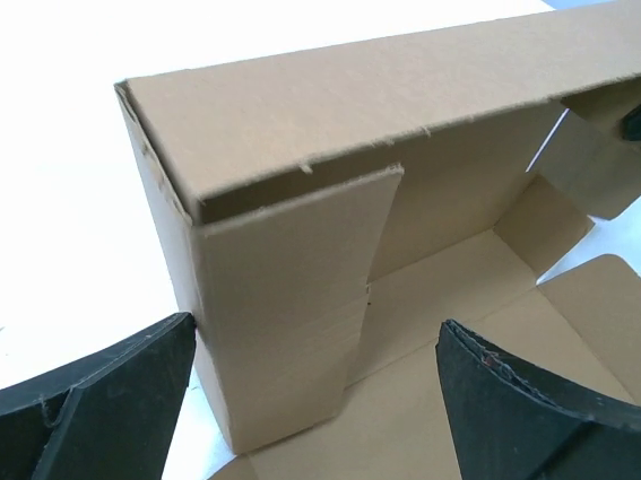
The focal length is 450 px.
sideways offset of the box at (352, 197) from fingertips: Right by 0.4 inches
